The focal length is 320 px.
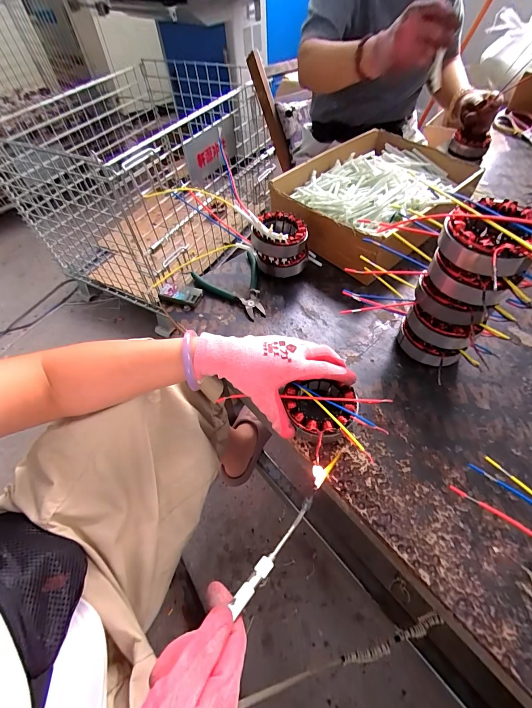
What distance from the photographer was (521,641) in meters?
0.270

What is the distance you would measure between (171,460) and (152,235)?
753 millimetres

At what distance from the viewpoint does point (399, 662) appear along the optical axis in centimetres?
64.9

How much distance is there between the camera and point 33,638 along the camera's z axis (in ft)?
0.887

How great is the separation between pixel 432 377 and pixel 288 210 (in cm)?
34.9

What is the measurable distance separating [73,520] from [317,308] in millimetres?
425

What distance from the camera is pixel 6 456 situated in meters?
0.985

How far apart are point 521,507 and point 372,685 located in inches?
23.12

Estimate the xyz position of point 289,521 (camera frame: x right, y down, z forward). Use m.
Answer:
(0.061, 0.434, 0.825)

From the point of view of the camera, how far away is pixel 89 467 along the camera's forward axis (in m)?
0.376

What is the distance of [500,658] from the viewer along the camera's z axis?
264mm

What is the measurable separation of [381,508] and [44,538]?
357 millimetres

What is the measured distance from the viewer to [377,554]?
75.1 centimetres

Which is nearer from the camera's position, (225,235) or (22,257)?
(225,235)

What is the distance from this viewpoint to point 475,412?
1.297ft

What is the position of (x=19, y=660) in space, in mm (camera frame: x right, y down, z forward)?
(-200, 250, 259)

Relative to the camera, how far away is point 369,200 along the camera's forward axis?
51.0 cm

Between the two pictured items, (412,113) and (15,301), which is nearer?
(412,113)

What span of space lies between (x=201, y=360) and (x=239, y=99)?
1123 mm

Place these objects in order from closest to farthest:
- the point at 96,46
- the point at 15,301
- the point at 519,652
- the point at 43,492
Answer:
the point at 519,652
the point at 43,492
the point at 15,301
the point at 96,46

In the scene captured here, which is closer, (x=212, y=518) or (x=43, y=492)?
(x=43, y=492)

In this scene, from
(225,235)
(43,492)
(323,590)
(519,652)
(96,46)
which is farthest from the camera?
(96,46)

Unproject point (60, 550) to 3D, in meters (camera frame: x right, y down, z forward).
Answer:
(-0.213, 0.204, 0.331)
